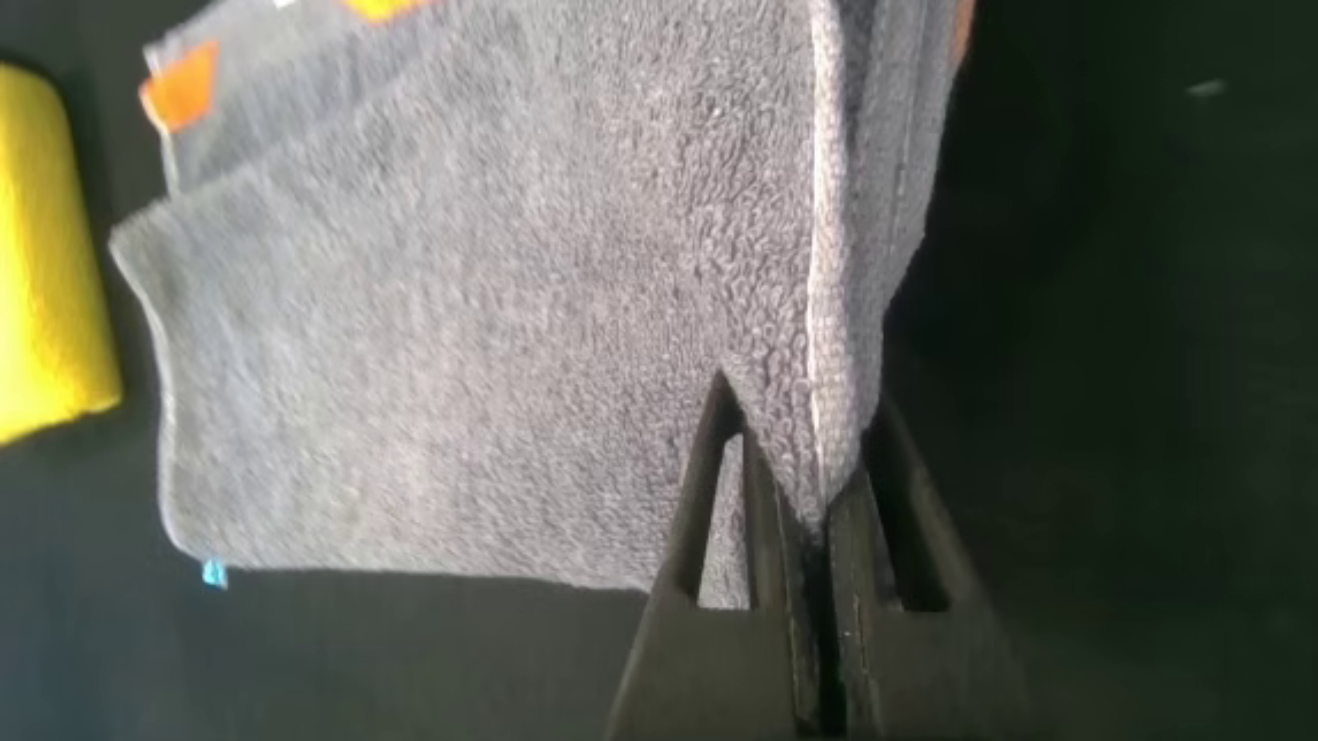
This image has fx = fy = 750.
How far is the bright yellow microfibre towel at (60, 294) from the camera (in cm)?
34.5
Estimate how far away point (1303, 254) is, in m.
0.144
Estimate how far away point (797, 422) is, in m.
0.109
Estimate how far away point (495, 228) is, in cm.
20.4
